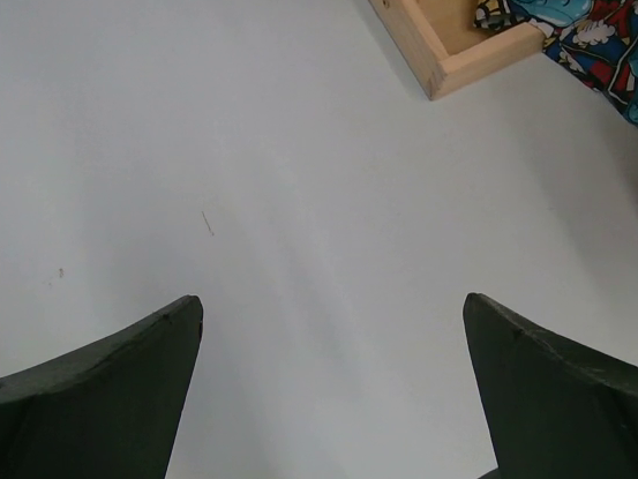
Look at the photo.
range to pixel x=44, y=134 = 0.449 meters.
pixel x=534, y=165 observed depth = 0.458 meters.
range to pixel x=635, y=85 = 0.467 meters.
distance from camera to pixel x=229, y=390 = 0.402 meters.
